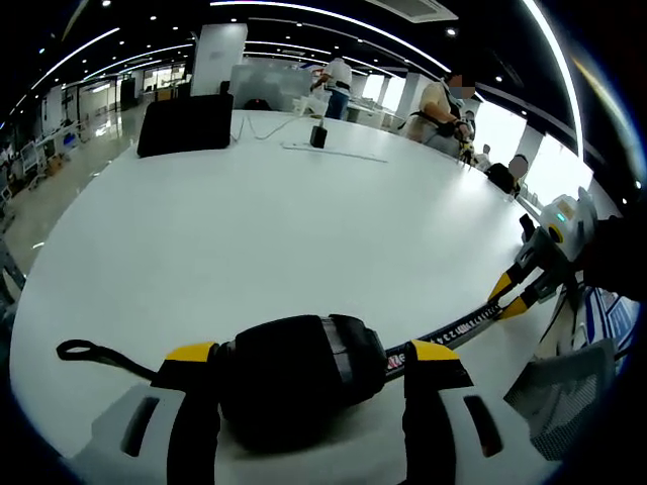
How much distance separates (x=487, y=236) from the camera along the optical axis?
0.411m

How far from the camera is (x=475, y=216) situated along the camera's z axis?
48.4 cm

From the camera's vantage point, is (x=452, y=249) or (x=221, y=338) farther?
(x=452, y=249)

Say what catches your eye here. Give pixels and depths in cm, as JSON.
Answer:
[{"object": "tape measure", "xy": [298, 379], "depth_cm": 6.5}, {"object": "blade", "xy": [454, 329], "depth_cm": 18.4}]

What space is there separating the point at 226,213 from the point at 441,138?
165.8 centimetres

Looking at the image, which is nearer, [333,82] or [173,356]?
[173,356]

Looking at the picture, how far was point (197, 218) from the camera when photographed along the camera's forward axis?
24.2 centimetres

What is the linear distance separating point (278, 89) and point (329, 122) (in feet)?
1.259

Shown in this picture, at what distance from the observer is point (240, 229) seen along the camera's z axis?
24.3 cm

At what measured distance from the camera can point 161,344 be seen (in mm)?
126

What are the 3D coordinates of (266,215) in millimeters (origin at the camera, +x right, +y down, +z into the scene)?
(-68, -39, 274)

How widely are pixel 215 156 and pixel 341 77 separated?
273.6 centimetres

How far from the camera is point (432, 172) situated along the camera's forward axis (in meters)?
0.686

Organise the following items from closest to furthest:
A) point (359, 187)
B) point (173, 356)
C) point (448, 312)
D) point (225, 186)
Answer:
1. point (173, 356)
2. point (448, 312)
3. point (225, 186)
4. point (359, 187)

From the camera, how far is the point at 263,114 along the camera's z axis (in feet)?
2.702

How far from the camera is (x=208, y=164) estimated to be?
359 mm

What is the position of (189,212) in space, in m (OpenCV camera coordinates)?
(-0.172, -0.044, 0.247)

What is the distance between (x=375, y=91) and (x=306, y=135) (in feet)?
22.332
